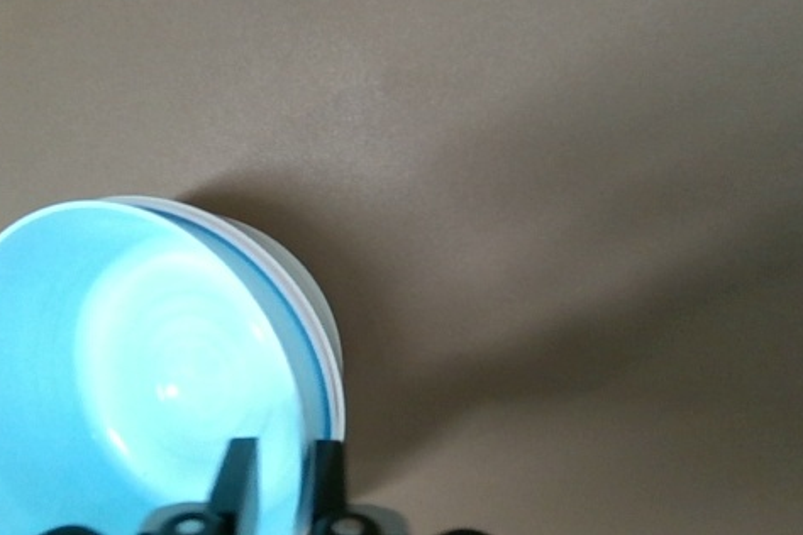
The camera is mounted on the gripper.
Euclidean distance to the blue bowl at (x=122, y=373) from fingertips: 3.2 in
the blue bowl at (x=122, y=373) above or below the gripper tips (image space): above
